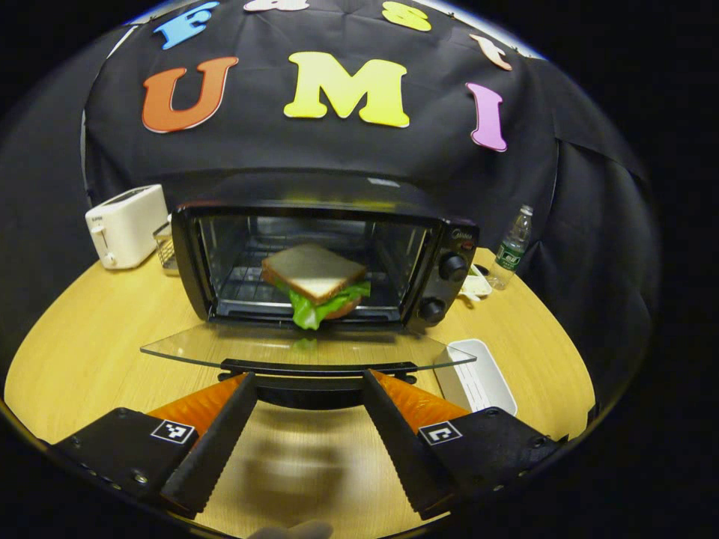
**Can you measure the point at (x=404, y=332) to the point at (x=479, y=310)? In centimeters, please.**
about 16.9 cm

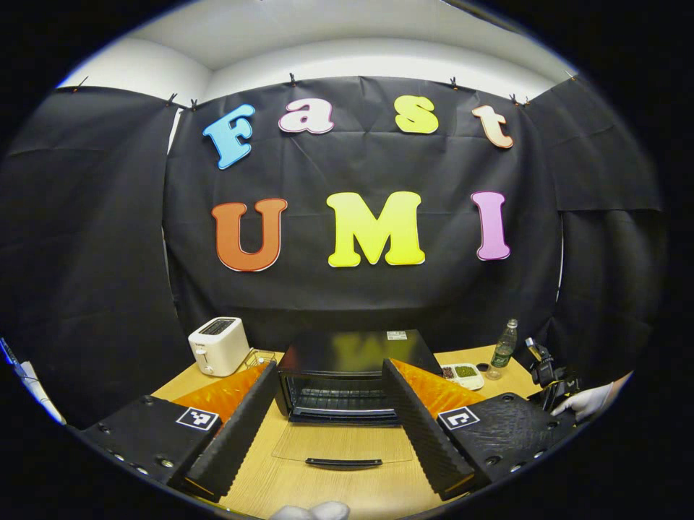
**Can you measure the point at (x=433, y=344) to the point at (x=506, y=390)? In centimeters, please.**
about 37.7 cm

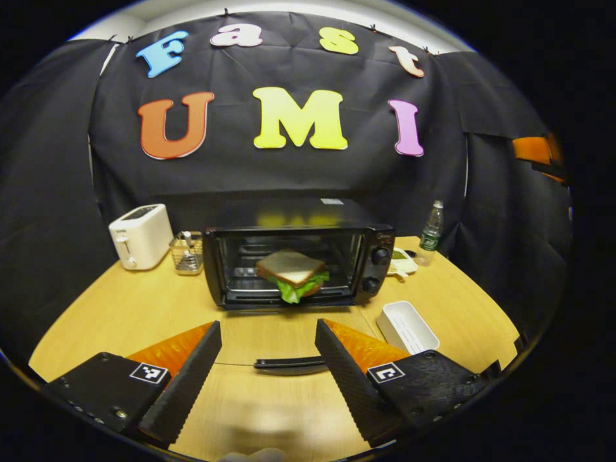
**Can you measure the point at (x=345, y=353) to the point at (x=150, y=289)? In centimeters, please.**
about 46.9 cm

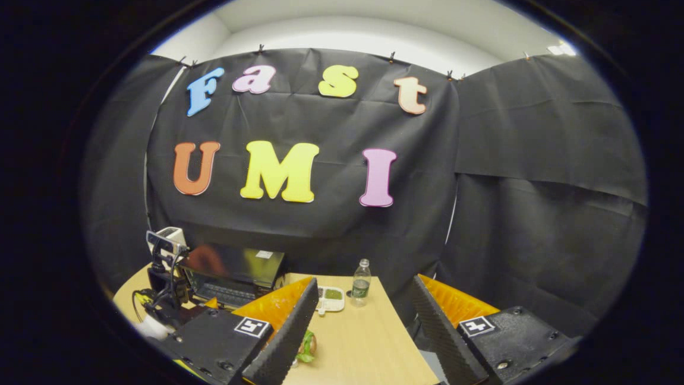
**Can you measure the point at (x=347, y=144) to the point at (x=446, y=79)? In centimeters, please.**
about 83.4 cm

